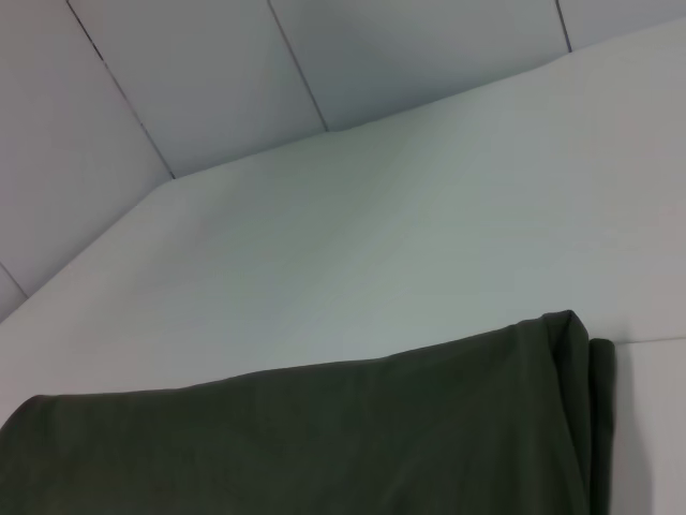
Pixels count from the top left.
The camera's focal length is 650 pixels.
> Which of the spot at column 217, row 163 and the spot at column 430, row 210 is at the greater distance from the camera?
The spot at column 217, row 163.
> What's the depth of the spot at column 341, row 168 in this frame (centimeters)?
Approx. 88.9 cm.
> The spot at column 297, row 63 vs the spot at column 647, row 290: is the first one farther from the camera? Return a boolean.
True
> The spot at column 115, row 61 is how far from the camera (centimeters)?
Approx. 114.1 cm.
> Find out if the spot at column 236, row 23 is farther than 60 cm from the camera
Return a boolean.
True
